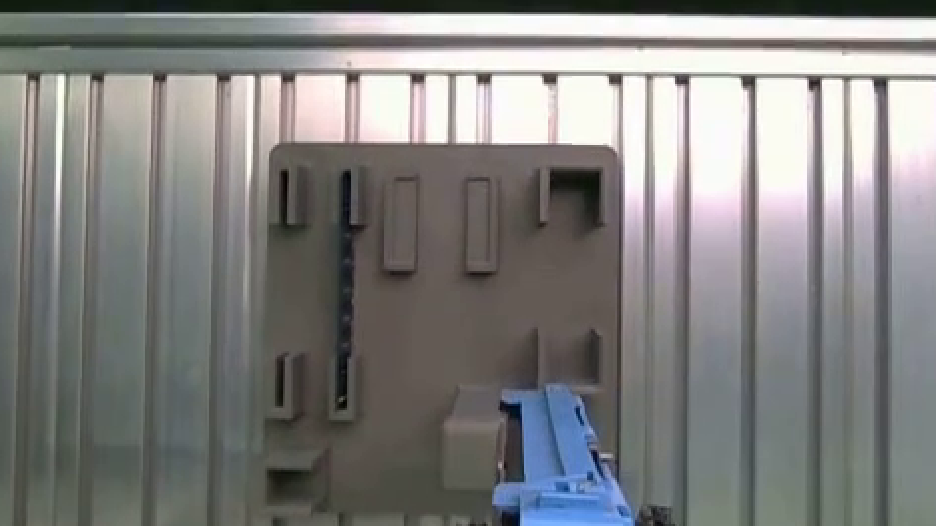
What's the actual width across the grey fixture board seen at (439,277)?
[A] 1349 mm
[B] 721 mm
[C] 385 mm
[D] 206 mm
[D]
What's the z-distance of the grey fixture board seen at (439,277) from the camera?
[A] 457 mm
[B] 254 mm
[A]
